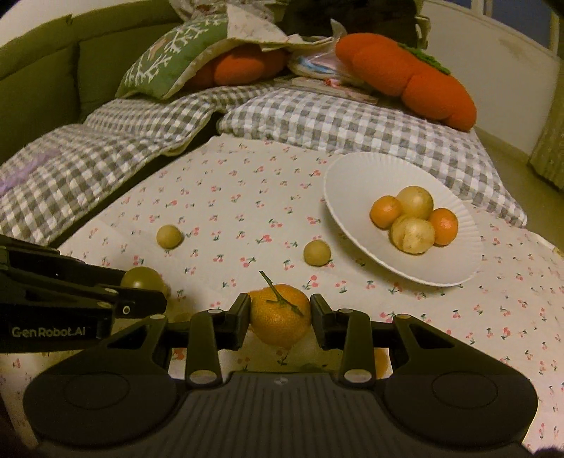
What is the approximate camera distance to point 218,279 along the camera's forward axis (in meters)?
0.260

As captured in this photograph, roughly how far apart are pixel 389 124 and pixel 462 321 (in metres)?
0.346

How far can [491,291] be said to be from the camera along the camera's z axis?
0.240m

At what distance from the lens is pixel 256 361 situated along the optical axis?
199 millimetres

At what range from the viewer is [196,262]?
27.5cm

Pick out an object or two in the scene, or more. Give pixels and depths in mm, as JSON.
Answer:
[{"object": "white plate", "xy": [455, 271], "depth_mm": 231}, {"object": "stemmed orange", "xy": [280, 315], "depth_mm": 130}]

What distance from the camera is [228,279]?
0.849 ft

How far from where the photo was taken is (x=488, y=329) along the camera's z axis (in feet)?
0.673

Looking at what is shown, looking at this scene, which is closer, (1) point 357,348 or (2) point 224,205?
(1) point 357,348

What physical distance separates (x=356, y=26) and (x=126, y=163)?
1.065m

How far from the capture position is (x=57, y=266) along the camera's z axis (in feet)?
0.398

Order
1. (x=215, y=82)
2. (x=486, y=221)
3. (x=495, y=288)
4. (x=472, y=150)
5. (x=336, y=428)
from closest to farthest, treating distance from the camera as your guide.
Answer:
(x=336, y=428) < (x=495, y=288) < (x=486, y=221) < (x=472, y=150) < (x=215, y=82)

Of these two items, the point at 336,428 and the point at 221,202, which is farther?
the point at 221,202

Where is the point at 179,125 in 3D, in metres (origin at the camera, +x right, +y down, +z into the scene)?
(-0.193, -0.219, 0.447)

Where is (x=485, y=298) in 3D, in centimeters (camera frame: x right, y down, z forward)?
(24.4, 7.0, 23.3)

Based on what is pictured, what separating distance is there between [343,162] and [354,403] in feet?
0.998

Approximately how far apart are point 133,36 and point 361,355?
111.4 centimetres

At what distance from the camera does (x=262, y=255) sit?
11.12 inches
